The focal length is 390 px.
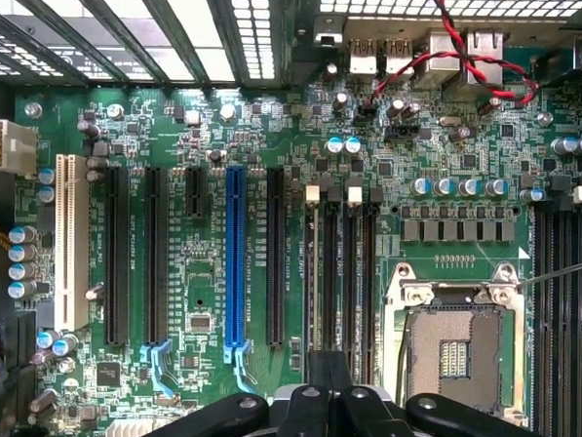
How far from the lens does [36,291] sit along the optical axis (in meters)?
0.20

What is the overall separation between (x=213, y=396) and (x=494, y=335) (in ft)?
0.50

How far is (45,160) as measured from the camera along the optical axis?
19.9 cm

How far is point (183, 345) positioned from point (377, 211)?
0.401ft

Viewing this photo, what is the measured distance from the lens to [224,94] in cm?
20.3

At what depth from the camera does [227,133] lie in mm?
203

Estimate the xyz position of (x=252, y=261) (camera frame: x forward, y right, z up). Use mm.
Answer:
(202, -20, -23)

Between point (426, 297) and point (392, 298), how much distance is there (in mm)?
18

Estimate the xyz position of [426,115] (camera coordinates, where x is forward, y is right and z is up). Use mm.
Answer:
(204, 73, 55)

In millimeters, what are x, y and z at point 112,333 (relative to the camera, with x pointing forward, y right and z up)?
(194, -90, -58)

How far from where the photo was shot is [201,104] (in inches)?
7.98

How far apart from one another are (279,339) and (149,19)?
152 mm

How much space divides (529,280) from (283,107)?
15.4 cm

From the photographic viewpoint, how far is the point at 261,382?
0.663ft

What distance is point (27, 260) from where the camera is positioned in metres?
0.20

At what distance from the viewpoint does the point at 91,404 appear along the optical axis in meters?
0.20

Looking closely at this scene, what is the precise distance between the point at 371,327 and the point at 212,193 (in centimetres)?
11.0

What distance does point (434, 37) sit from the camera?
17.6 centimetres
